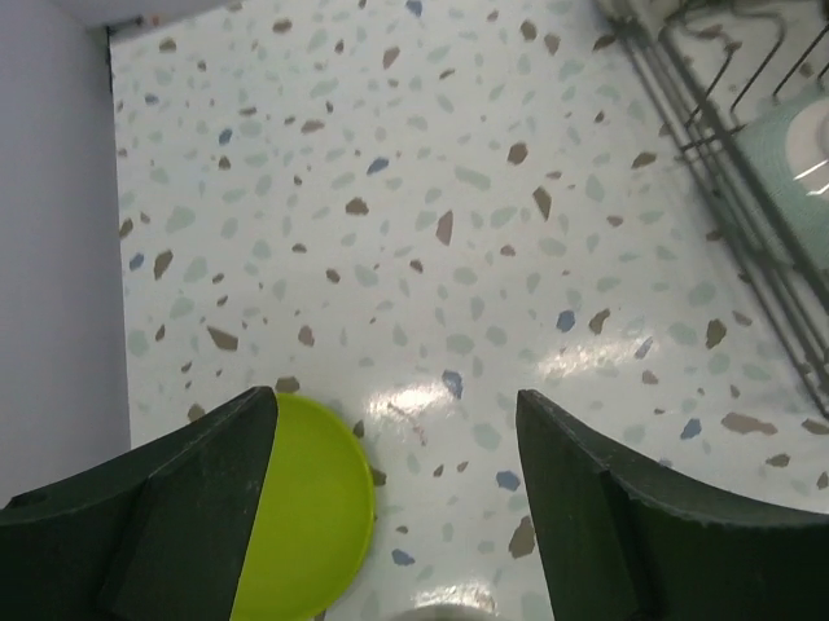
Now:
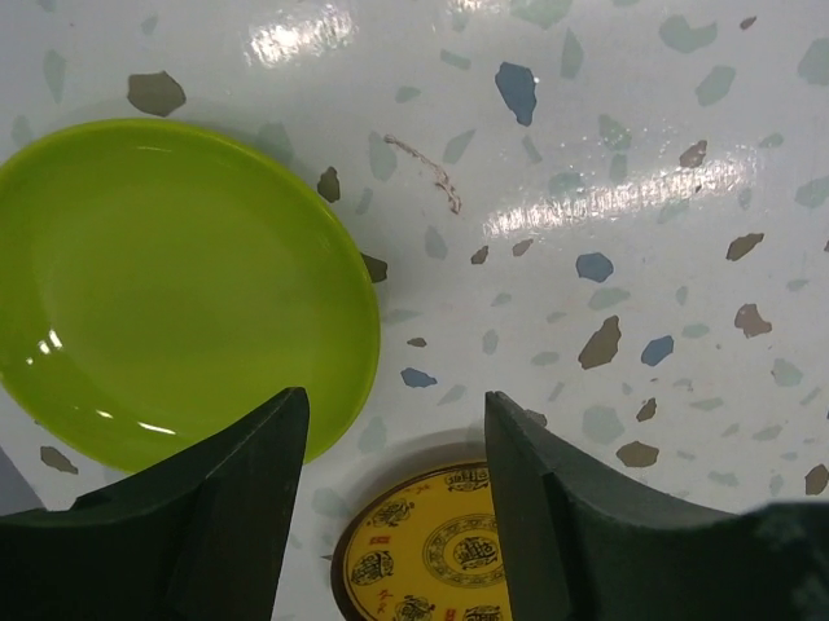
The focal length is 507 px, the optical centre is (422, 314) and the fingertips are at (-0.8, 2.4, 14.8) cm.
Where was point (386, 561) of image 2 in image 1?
out of view
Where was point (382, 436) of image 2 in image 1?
[377, 608]
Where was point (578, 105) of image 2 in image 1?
[484, 389]
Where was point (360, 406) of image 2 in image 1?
[360, 563]
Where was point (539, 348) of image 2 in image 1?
[480, 538]
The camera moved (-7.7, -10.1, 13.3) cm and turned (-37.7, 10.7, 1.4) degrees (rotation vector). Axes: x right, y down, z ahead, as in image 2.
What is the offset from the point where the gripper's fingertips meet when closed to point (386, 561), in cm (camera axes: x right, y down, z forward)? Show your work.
Match in image 1: out of view, so can't triangulate
Depth ≈ 26.3 cm
Right of the camera = (x − centre x) × depth / focal length = (386 − 422) × 26.3 / 507 = -1.9 cm
Down from the camera = (y − centre y) × depth / focal length = (561 − 314) × 26.3 / 507 = 12.8 cm
From the fingertips = (right, down, depth) − fingertips = (-1.9, 12.8, 26.3) − (-0.8, 2.4, 14.8) = (-1.1, 10.4, 11.5) cm
Would closing now pinch that exact spot? no
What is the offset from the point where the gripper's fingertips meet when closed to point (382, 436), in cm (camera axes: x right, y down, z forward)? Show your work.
Match in image 1: (377, 608)
Lens distortion: small
With the camera's turn undone = (377, 608) rotated by (37.7, -10.7, -1.4) degrees = (291, 251)
Shift in y = 251 − 436 = -185 px
Pixels from centre = 251 − 314 = -63 px
Depth = (focal length × move down − pixels from centre × move ahead) / shift = (507 × (-10.1) − (-63) × 13.3) / (-185) = (-5120.7 − (-837.9)) / (-185) = -4282.8 / (-185) = 23.2 cm
Right of the camera = (x − centre x) × depth / focal length = (382 − 422) × 23.2 / 507 = -1.8 cm
Down from the camera = (y − centre y) × depth / focal length = (436 − 314) × 23.2 / 507 = 5.6 cm
From the fingertips = (right, down, depth) − fingertips = (-1.8, 5.6, 23.2) − (-0.8, 2.4, 14.8) = (-1.0, 3.2, 8.4) cm
Would closing now pinch that exact spot? no
